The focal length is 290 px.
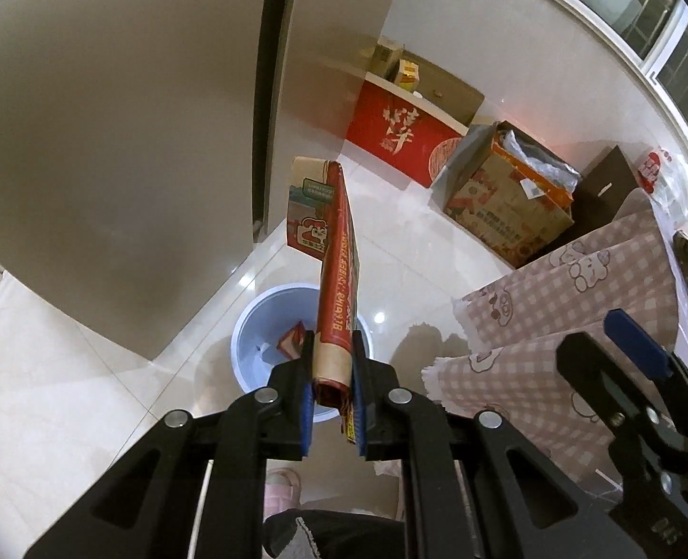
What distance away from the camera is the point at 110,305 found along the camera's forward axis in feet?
1.098

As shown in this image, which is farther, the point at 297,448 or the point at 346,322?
the point at 346,322

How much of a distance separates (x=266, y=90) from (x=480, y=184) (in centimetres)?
75.6

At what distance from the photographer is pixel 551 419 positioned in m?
0.230

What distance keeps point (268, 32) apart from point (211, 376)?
2.346 feet

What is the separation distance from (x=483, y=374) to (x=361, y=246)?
24.99 inches

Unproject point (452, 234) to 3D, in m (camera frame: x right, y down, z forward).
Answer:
(0.401, -0.164, 1.027)

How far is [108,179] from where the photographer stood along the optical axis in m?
0.222

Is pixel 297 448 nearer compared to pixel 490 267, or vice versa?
pixel 297 448

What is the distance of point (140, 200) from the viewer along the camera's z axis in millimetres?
291

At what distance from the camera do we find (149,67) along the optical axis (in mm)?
176

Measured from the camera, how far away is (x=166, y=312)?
52.2cm

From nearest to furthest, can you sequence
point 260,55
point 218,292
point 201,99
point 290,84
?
point 201,99
point 260,55
point 290,84
point 218,292

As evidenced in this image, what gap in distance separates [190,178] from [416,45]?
101.0 centimetres

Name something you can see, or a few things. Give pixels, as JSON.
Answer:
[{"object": "light blue bin", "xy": [255, 335]}]

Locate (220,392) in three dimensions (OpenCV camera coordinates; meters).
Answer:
(-0.293, 0.275, 0.624)

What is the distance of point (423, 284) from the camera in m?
0.905

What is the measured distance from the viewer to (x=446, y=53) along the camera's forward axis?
0.796 metres
